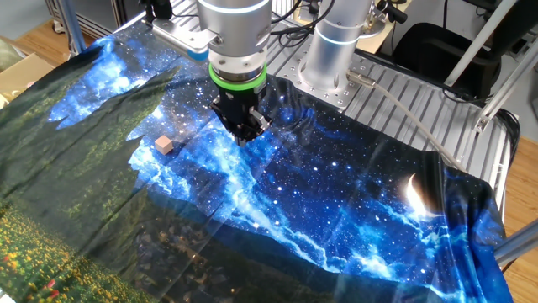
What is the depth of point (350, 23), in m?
0.970
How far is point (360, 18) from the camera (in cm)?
96.5
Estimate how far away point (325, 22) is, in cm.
99.4
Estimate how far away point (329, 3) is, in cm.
96.0
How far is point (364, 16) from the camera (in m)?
0.971
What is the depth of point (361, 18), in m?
0.969
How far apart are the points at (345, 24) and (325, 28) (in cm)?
5.5
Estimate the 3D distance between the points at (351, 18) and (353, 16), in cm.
0.6
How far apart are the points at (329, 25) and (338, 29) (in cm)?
2.4
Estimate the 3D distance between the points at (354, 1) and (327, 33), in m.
0.113
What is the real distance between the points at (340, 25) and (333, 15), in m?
0.032
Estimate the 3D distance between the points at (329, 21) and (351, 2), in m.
0.078
